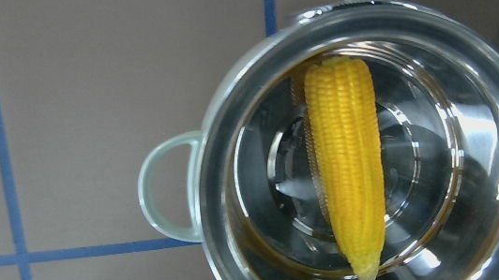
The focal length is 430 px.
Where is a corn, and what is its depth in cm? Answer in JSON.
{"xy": [339, 87], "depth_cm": 30.8}
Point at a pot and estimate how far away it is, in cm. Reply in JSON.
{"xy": [466, 150], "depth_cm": 34.8}
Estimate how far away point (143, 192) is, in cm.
27.6
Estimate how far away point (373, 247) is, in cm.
33.6
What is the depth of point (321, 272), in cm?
36.5
